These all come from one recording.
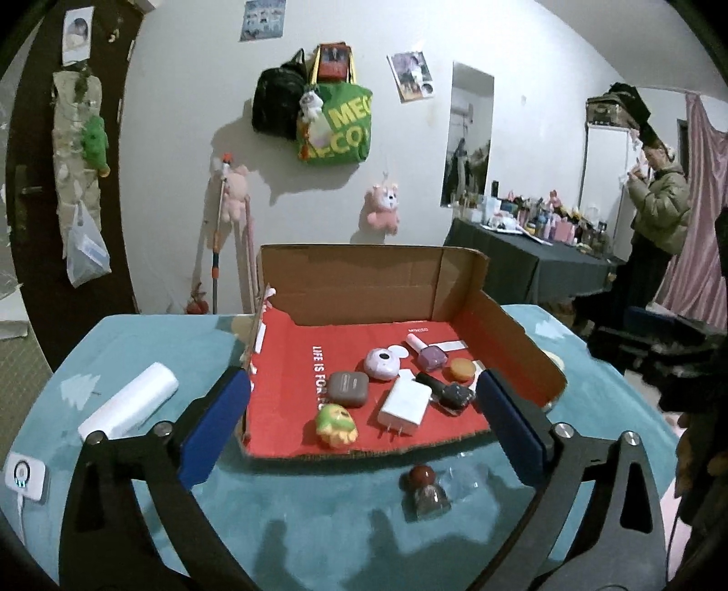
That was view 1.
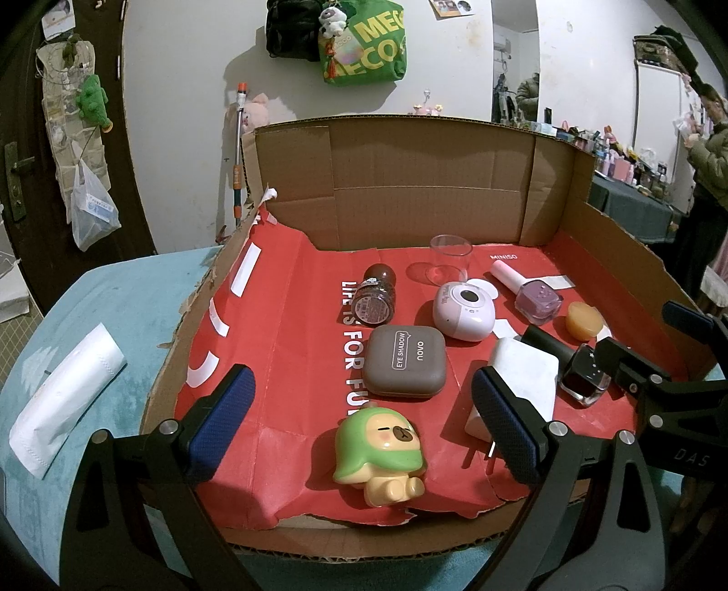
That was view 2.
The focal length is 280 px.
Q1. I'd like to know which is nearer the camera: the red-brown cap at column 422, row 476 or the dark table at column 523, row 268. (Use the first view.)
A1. red-brown cap

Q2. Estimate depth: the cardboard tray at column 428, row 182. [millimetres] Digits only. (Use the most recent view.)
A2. 255

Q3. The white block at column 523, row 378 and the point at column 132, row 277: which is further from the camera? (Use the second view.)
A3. point at column 132, row 277

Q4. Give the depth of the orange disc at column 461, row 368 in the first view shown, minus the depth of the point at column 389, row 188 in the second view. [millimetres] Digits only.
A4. 95

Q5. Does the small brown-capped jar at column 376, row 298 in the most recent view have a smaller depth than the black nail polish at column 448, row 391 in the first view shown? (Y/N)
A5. Y.

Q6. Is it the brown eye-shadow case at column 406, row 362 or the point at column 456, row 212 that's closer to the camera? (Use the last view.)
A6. brown eye-shadow case at column 406, row 362

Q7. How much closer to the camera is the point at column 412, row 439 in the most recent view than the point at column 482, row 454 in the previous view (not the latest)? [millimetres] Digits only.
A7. 140

